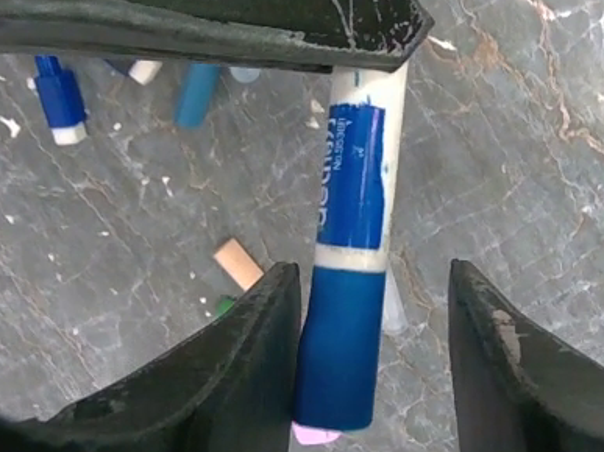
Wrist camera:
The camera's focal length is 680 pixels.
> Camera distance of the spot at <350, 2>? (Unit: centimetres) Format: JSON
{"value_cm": 12}
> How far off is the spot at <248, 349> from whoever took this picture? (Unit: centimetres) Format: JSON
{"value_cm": 10}
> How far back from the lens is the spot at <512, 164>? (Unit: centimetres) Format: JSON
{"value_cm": 27}
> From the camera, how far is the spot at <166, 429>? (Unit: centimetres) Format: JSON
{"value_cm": 6}
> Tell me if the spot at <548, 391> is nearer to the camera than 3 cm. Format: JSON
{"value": false}
